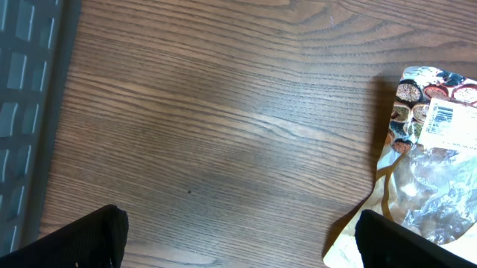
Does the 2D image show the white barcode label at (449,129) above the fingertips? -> Yes.
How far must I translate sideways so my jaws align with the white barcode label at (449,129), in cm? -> Right 18.3cm.
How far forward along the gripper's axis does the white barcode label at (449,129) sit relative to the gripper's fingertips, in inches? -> 4.6in.
